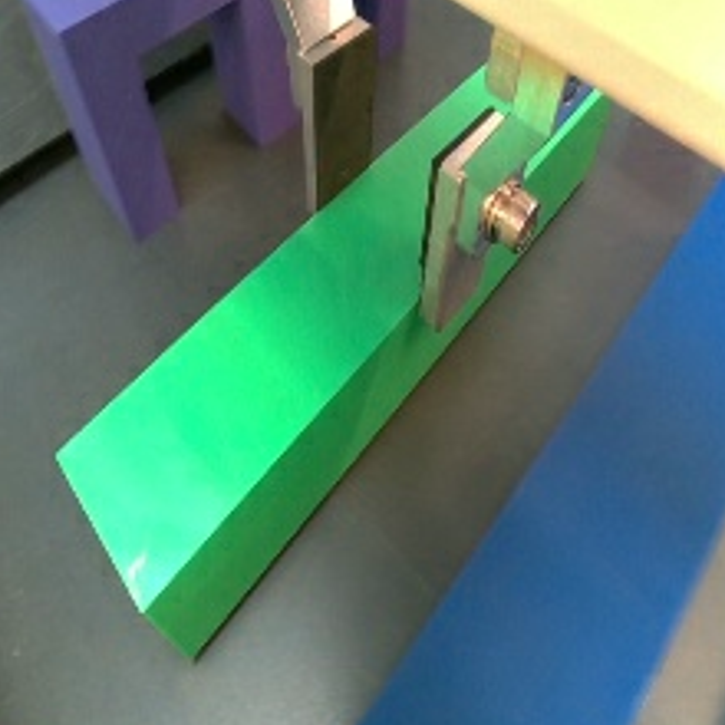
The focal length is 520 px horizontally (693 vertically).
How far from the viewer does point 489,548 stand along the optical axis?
4.45 inches

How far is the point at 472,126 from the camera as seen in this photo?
110 mm

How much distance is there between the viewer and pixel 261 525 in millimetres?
128

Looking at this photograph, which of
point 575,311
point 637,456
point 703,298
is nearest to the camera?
point 637,456

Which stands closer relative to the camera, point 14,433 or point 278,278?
point 278,278

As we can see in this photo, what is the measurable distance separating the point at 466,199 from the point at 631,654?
7.6 cm

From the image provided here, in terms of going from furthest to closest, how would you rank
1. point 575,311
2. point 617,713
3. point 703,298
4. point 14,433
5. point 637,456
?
point 575,311 → point 14,433 → point 703,298 → point 637,456 → point 617,713

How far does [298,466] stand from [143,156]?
0.371ft

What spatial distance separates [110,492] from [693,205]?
0.744 ft

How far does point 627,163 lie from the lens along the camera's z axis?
0.728 ft

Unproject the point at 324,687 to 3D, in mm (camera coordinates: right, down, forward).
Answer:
(-10, 63, 134)

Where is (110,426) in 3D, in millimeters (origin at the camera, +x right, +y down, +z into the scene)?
(-59, 11, 119)

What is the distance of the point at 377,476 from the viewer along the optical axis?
15.9 centimetres

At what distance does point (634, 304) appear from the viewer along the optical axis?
18.8 cm

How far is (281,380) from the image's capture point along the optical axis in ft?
0.408

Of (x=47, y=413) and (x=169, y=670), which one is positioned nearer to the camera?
(x=169, y=670)

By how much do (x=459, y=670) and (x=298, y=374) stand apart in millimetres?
60

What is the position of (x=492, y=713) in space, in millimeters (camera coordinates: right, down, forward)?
(25, 50, 99)

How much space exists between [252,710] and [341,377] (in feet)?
0.223

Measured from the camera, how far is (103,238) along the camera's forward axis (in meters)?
0.200

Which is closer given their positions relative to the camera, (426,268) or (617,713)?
(617,713)

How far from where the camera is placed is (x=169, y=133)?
0.228 metres
